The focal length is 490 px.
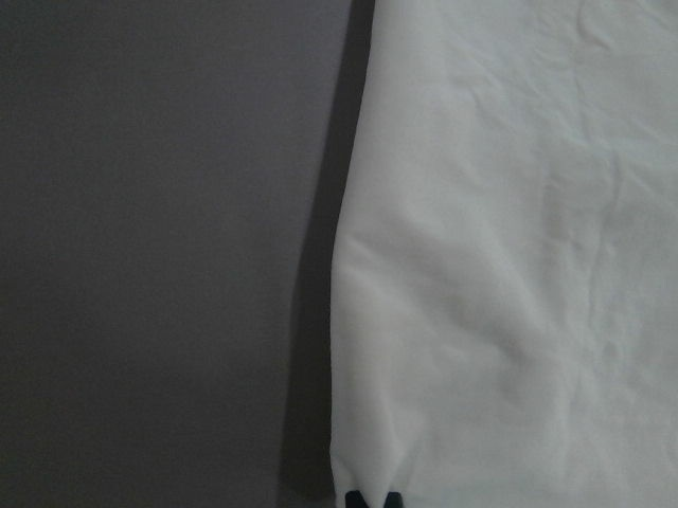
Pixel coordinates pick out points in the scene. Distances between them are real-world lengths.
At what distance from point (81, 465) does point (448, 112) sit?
0.169 metres

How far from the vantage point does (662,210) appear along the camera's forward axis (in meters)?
0.208

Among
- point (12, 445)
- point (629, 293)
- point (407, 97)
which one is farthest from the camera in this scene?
point (629, 293)

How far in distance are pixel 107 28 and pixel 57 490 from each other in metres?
0.142

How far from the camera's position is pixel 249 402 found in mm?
158

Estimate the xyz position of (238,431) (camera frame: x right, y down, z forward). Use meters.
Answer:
(-0.032, 0.055, 0.156)

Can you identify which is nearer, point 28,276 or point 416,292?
point 28,276

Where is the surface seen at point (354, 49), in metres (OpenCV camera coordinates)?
(0.006, -0.078, 0.185)

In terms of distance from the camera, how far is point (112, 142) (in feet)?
0.509

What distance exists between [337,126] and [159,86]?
6.1 cm

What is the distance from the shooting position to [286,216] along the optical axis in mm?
169

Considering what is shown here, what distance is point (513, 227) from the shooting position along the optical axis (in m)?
0.190

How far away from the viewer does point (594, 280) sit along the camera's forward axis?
0.198 meters

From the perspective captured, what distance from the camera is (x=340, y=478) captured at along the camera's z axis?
15.0cm

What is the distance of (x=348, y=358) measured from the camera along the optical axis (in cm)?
15.8

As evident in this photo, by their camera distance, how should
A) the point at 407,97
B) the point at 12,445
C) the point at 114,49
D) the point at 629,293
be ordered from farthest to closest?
1. the point at 629,293
2. the point at 407,97
3. the point at 114,49
4. the point at 12,445

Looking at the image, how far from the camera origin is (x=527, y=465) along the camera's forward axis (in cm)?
17.2

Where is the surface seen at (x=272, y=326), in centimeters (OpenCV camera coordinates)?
(-2.2, 2.3, 16.3)

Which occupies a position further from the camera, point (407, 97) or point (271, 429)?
point (407, 97)

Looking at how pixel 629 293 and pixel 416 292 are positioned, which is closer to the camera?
pixel 416 292

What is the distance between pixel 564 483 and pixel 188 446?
0.132 m

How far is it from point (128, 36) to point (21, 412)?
12.0 cm

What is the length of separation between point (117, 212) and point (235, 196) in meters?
0.037
